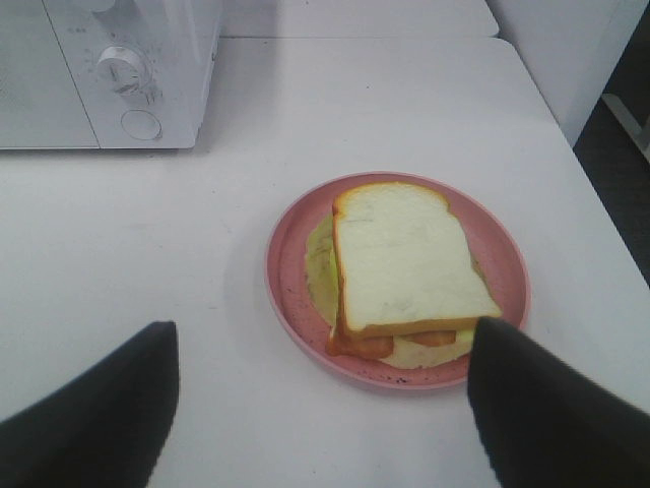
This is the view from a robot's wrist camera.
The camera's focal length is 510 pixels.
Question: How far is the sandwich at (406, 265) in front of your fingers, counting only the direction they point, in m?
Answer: 0.238 metres

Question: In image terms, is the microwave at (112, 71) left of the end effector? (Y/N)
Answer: Y

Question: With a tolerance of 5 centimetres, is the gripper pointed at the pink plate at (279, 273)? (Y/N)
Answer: N

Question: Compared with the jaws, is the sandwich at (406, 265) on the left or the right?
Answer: right

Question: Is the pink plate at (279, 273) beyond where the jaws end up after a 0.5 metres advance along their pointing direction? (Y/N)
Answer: N

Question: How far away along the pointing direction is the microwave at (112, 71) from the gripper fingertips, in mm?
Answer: 346 millimetres

